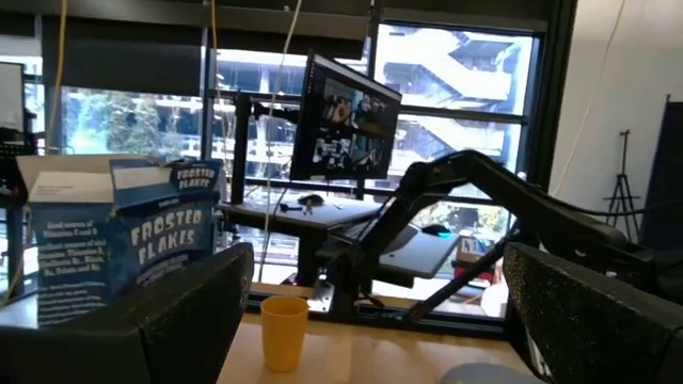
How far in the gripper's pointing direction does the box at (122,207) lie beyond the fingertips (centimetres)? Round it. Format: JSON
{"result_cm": 20}
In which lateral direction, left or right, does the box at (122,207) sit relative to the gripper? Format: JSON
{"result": "left"}
